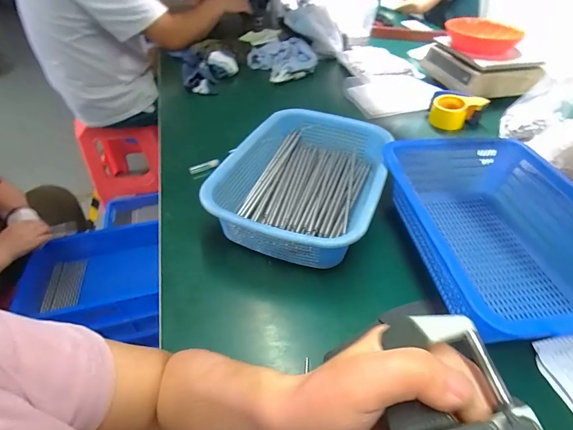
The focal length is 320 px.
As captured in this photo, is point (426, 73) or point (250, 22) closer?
point (426, 73)

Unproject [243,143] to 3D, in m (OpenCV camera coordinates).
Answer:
(-0.070, -0.120, 0.545)

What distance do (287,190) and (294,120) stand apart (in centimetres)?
16.5

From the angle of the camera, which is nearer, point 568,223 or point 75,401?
point 75,401

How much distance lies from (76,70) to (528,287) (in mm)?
1178

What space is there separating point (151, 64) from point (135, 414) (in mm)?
1119

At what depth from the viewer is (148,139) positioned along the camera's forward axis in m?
1.21

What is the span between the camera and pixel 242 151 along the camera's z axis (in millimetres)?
538

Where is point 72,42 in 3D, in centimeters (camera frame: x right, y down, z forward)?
(-55.5, -45.1, 89.2)

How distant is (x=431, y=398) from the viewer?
0.13m

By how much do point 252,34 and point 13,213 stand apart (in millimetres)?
857

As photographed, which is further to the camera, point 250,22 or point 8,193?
point 250,22

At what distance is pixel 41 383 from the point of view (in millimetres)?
209

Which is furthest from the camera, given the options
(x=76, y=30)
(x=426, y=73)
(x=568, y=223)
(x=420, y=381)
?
(x=426, y=73)

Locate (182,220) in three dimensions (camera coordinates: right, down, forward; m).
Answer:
(-0.171, 0.010, 0.550)

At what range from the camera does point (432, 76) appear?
38.82 inches

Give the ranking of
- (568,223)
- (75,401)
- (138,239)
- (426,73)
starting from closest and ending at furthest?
(75,401), (568,223), (426,73), (138,239)

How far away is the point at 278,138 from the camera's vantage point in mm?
626

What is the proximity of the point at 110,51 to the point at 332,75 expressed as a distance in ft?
2.22

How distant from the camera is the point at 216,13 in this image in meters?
1.02

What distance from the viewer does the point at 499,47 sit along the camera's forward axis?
839mm

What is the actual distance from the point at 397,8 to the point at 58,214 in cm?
154.8

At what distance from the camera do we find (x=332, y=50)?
1.02m
